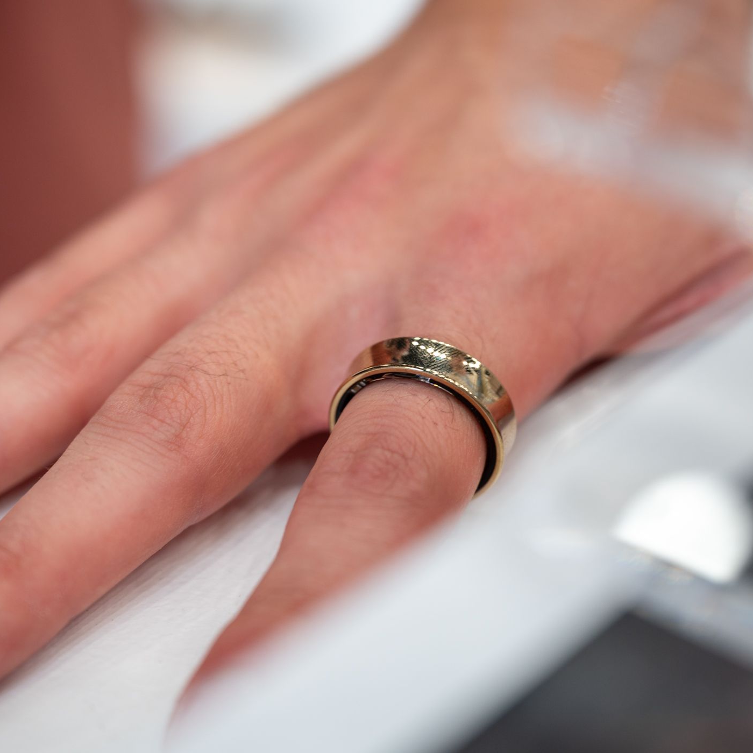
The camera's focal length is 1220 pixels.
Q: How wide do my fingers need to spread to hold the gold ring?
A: I'd estimate 2.4 cm.
